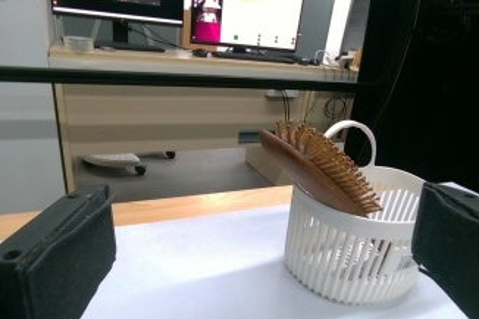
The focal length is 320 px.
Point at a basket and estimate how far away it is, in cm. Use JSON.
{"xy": [347, 250], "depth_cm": 28.4}
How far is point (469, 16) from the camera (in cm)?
124.0
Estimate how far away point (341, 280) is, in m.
0.299
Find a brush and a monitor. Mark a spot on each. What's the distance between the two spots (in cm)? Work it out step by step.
Brush: at (313, 160), depth ≈ 24.7 cm
Monitor: at (244, 25), depth ≈ 171.0 cm
Offset in the image plane ≈ 80.0 cm
Depth offset = 171.0 - 24.7 = 146.3 cm
Distance = sqrt(offset in the image plane^2 + depth offset^2) = sqrt(80.0^2 + 146.3^2) = 166.7 cm
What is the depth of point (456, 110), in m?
1.367
